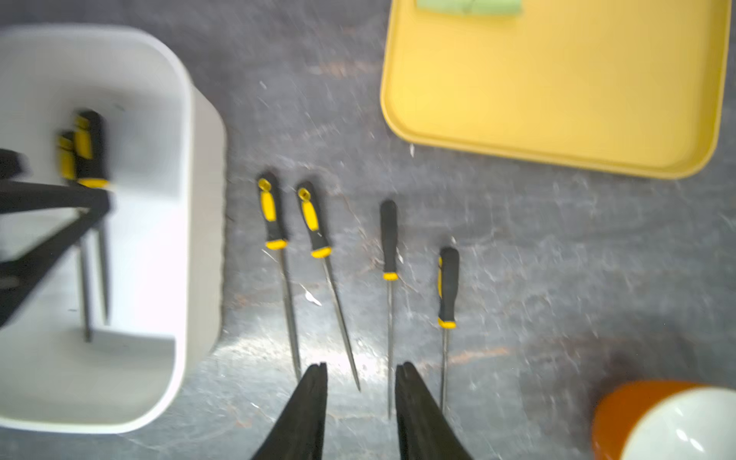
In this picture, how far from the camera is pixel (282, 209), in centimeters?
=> Depth: 22.9 cm.
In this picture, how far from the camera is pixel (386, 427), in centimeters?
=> Depth: 22.5 cm.
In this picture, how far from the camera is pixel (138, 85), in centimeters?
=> Depth: 21.2 cm.
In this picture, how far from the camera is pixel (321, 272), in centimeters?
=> Depth: 22.8 cm.
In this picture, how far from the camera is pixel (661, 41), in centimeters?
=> Depth: 21.4 cm.
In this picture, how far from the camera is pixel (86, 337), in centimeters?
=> Depth: 22.7 cm.
